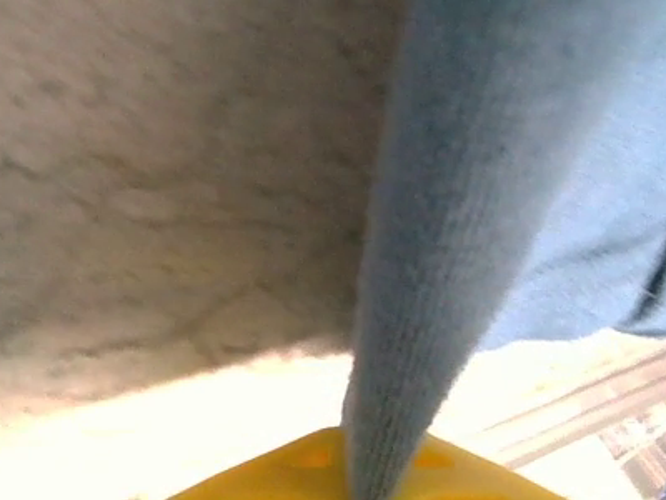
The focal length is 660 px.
Q: Given 8 cm, is point (x=566, y=64) nearer the camera than that? Return a boolean.
A: true
Q: What's the distance from my viewpoint to point (x=483, y=152) (centimetres)?
A: 6.6 cm
Q: Tell me the distance between point (x=618, y=94) and point (x=483, y=152). (Unit: centimetres)
A: 2.4 cm
Q: Depth estimate for point (x=618, y=94), please. (Unit: centimetres)
A: 7.7 cm
Q: Give me the range from the camera to point (x=124, y=314). (Unit: centimetres)
A: 7.9 cm
Q: Of the two, point (x=447, y=7) and point (x=69, y=440), which is closest to the camera?
A: point (x=447, y=7)
